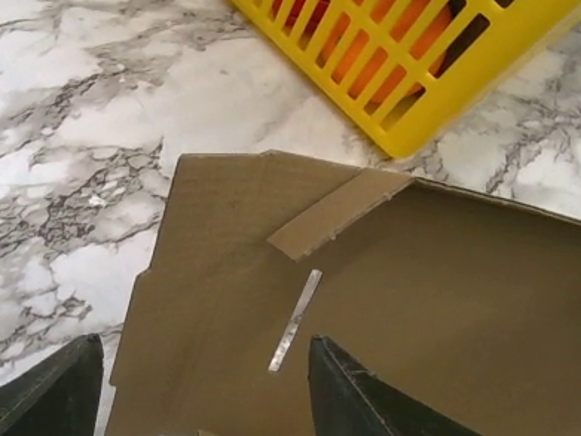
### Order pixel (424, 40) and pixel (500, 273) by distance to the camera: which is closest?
pixel (500, 273)

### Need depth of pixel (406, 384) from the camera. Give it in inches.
~9.7 in

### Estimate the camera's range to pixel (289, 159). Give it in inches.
~7.0 in

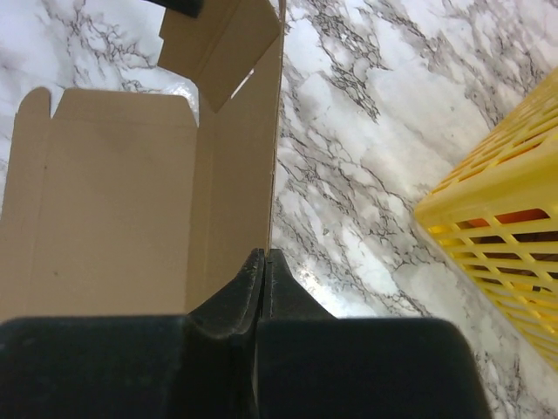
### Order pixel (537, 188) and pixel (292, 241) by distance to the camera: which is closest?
pixel (537, 188)

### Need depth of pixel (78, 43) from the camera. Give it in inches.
~12.4 in

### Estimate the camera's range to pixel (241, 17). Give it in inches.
~7.8 in

